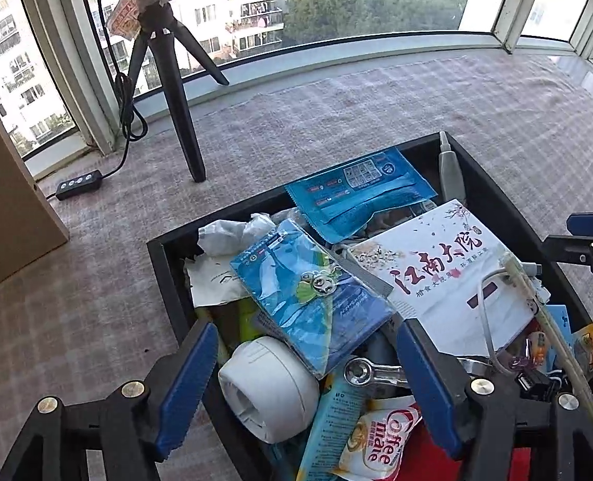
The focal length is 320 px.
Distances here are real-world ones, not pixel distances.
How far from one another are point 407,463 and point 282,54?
511 mm

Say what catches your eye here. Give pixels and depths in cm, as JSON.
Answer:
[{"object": "black rectangular tray", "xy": [495, 206], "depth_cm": 27.6}, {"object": "white printed box", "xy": [449, 282], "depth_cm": 19.4}]

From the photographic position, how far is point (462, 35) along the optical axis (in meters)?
0.537

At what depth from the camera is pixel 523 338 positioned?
170 millimetres

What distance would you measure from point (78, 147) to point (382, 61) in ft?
1.596

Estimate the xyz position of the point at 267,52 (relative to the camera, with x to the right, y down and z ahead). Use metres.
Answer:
(-0.047, -0.289, 0.428)

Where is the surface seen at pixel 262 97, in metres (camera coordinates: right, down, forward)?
(-0.047, -0.193, 0.401)

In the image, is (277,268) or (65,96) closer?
(277,268)

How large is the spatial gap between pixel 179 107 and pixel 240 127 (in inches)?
4.17

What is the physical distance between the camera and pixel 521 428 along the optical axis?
54 millimetres

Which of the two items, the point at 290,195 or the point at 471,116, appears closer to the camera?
the point at 290,195

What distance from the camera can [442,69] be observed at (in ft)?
1.543

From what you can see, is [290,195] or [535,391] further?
[290,195]

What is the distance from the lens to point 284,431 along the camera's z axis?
0.512ft

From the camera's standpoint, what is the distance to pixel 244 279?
0.205 m

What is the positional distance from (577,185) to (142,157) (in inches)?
24.51

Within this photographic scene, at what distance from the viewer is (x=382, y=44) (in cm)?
47.2

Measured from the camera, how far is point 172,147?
0.348m
